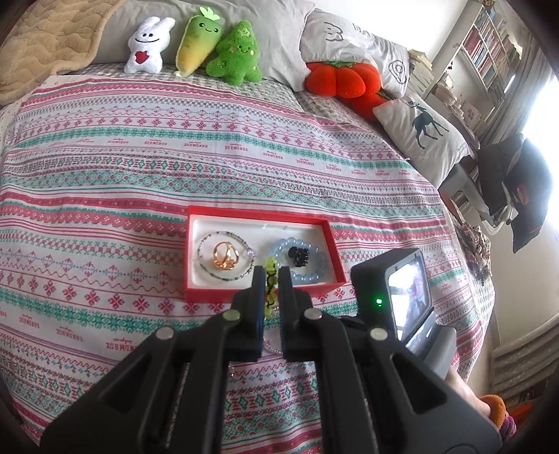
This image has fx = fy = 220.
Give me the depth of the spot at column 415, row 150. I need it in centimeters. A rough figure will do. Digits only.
64
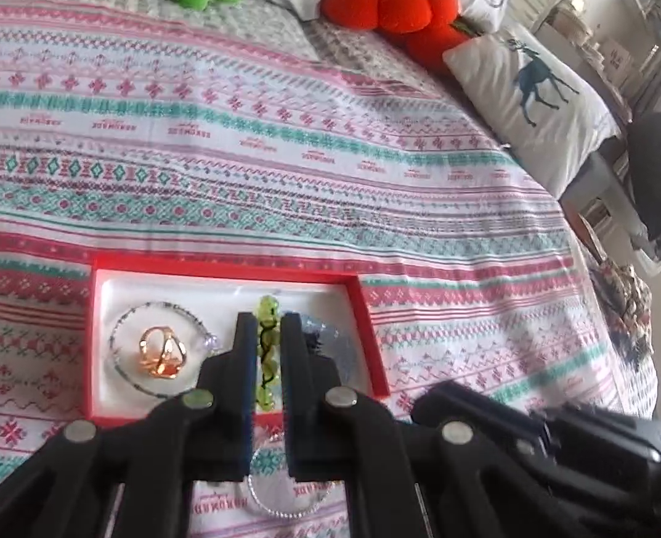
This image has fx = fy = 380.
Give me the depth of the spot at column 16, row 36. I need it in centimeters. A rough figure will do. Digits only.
23
